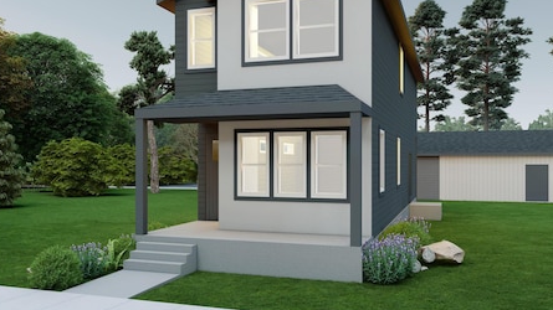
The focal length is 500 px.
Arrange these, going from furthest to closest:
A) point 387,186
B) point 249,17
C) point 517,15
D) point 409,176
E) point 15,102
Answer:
point 517,15, point 15,102, point 409,176, point 387,186, point 249,17

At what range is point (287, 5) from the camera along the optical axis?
37.1 feet

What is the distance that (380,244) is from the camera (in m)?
9.76

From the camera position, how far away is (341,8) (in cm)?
1098

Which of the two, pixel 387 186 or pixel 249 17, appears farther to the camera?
pixel 387 186

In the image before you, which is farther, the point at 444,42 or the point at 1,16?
the point at 444,42

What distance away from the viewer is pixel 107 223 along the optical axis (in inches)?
661

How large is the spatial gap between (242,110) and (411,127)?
14561 millimetres

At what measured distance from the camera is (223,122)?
11.8 meters

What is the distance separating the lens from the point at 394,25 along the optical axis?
14527mm

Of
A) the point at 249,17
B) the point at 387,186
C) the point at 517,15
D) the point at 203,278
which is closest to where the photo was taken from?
the point at 203,278

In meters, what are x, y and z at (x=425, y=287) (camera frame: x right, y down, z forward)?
(2.50, 2.23, 8.72)

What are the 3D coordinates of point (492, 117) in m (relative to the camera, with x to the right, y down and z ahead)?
(21.11, -3.75, 50.61)

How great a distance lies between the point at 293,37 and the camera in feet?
37.1

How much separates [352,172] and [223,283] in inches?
120

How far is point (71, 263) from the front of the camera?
8314 millimetres

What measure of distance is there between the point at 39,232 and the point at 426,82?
39896mm

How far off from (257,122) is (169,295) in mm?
4837

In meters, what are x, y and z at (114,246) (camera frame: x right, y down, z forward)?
(-3.44, 1.94, 10.48)

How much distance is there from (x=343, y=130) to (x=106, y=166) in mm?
23054

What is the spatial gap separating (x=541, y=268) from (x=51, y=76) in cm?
3993

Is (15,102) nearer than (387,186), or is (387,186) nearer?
(387,186)

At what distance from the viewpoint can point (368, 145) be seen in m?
11.1
